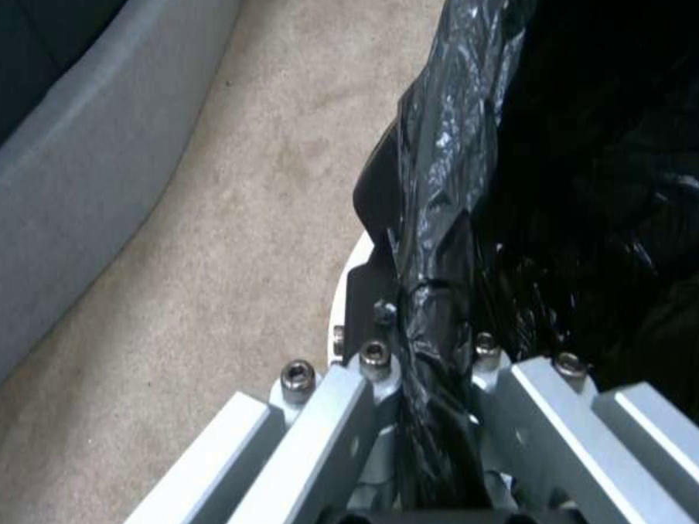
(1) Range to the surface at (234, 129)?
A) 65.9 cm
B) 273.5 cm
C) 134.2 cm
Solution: A
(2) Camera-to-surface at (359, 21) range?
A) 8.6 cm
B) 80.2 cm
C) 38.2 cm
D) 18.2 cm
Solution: B
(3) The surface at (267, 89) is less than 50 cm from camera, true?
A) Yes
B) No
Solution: B
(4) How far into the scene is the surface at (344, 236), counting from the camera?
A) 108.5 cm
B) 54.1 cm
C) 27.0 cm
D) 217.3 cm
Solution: B
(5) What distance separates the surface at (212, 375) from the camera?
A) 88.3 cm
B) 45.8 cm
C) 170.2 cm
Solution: B
